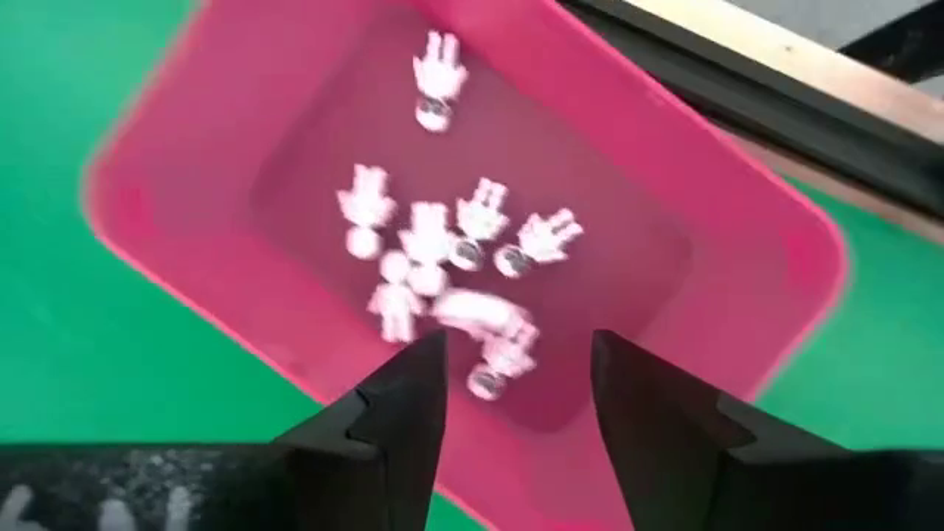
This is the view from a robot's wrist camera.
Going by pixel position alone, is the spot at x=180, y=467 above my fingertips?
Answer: Nope
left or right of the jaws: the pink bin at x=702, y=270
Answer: right
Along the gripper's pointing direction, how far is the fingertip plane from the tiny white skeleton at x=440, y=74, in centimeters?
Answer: 9.5
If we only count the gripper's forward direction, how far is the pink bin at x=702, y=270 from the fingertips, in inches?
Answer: 3.0
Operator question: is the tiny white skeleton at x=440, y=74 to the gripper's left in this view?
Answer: Yep
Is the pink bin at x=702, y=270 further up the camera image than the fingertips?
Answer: Yep
